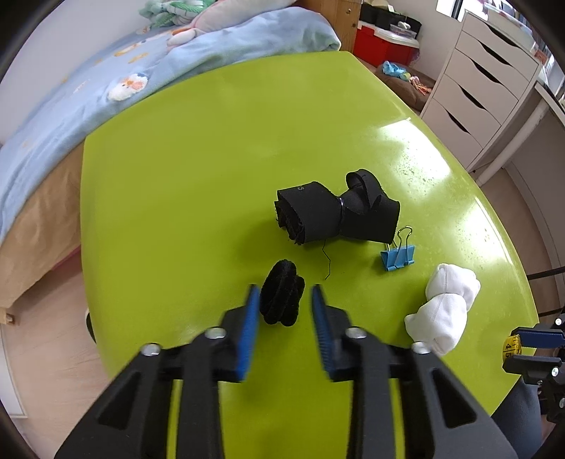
Query: The spot at (379, 188) or the spot at (301, 179), farther from camera?
[A] the spot at (379, 188)
[B] the spot at (301, 179)
Result: [B]
Query: Is the spot at (376, 227) less than 5.4 cm away from where the picture was taken?
[A] Yes
[B] No
Result: [B]
Query: the depth at the spot at (337, 268)?
[A] 60.3 cm
[B] 14.7 cm
[C] 37.6 cm
[D] 23.5 cm
Result: [B]
Query: I'm checking: the spot at (201, 113) further than 40 cm from the camera?
[A] Yes
[B] No
Result: [B]
Query: Camera-to-spot at (104, 280) range?
[A] 13.8 cm
[B] 8.6 cm
[C] 22.1 cm
Result: [A]
